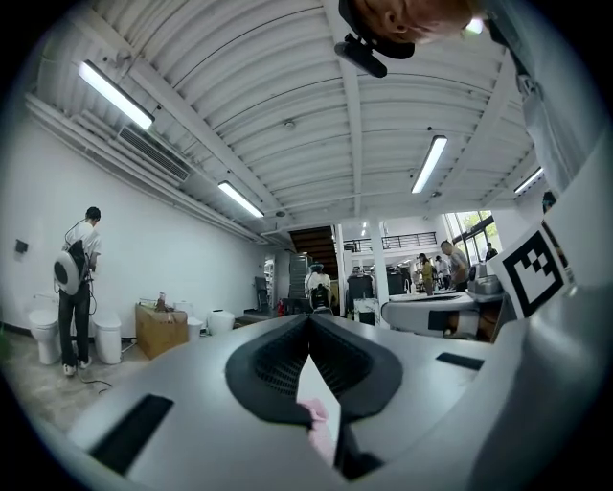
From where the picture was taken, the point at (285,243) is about 5.21 metres away.
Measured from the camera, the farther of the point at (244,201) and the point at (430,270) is the point at (430,270).
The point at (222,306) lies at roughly 3.07 metres from the camera.
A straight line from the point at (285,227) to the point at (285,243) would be 1.45 metres long.
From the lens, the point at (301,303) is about 2.80 metres away.
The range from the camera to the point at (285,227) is 3.83 metres.
